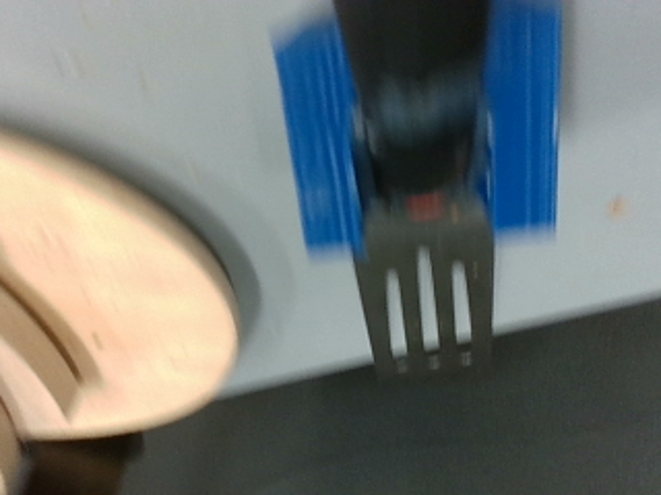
please estimate depth for the silver fork at (424, 310)
about 21.6 cm
How long would a straight line from the silver fork at (424, 310) to the spot at (143, 347) be?
about 9.2 cm
What's the distance from my viewpoint to the spot at (571, 454)?
about 33.7 cm
Work out how far the spot at (414, 201) is from the camera's viewpoint.
about 13.4 cm
Which would the camera see as farther away: the spot at (143, 347) or the spot at (201, 475)?
the spot at (201, 475)
Estimate depth: the spot at (533, 425).
about 35.6 cm
